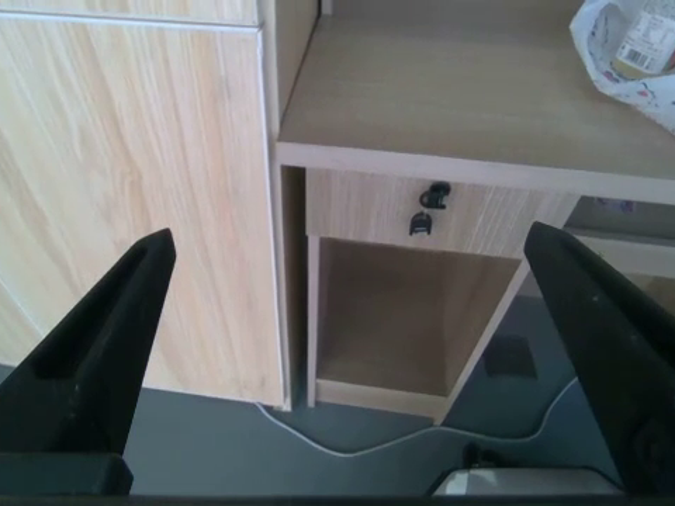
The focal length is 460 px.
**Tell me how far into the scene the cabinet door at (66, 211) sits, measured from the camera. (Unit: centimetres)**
56.7 centimetres

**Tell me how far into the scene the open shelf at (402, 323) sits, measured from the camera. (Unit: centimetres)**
102.5 centimetres

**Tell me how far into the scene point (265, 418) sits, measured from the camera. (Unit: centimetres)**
100.5 centimetres

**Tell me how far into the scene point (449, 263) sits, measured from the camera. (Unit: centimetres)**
105.3 centimetres

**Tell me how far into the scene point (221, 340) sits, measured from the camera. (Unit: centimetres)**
76.9 centimetres

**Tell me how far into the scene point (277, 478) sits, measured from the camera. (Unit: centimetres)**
93.1 centimetres

